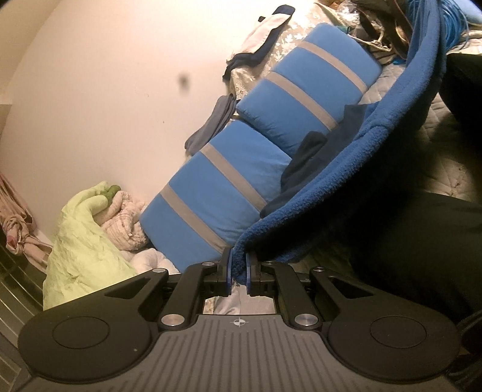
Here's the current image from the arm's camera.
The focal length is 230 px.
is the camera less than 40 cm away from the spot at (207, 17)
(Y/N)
N

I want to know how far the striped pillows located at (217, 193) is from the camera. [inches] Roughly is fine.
29 in

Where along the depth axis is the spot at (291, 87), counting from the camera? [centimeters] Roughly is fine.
71 cm

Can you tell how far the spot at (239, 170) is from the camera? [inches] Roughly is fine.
29 in

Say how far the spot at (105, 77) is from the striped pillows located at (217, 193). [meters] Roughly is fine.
0.89 m

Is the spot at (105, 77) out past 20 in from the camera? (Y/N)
Y

